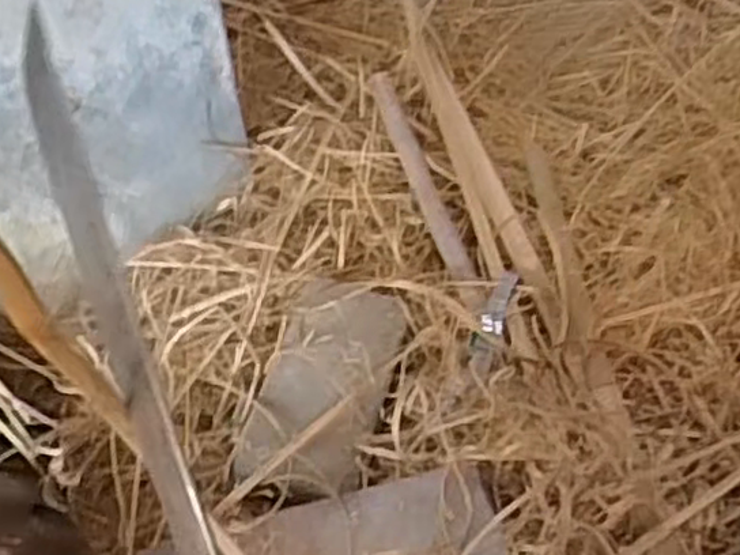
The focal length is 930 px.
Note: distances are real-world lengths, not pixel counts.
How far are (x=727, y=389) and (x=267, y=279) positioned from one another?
420 mm

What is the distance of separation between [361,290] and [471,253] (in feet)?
0.41

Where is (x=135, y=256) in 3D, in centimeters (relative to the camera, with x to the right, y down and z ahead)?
(-22.7, -2.0, 90.2)

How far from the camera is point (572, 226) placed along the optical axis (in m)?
0.90

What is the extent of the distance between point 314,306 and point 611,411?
0.898ft

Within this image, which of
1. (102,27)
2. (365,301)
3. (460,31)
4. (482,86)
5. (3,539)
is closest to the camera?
(3,539)

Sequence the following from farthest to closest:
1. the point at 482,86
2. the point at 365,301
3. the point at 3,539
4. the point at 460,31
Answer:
the point at 460,31 > the point at 482,86 > the point at 365,301 > the point at 3,539

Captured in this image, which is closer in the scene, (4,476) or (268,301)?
(4,476)

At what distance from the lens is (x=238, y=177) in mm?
950

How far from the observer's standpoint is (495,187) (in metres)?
0.91

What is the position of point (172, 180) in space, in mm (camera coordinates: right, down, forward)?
(-192, -94, 904)

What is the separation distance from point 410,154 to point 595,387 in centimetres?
32.1

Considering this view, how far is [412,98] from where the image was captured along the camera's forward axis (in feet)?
3.34

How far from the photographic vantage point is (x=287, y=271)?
2.962 ft

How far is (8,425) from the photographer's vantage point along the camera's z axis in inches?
29.61

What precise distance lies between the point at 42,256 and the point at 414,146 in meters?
0.38

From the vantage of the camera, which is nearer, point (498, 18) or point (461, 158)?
point (461, 158)

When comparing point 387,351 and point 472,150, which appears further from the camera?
point 472,150

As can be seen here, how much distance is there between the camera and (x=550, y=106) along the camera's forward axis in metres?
1.01

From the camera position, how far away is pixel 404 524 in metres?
0.69

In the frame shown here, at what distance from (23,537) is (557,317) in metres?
0.47

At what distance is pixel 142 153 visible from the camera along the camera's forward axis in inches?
34.15

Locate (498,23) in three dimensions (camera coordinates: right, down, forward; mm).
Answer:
(166, -327, 1200)
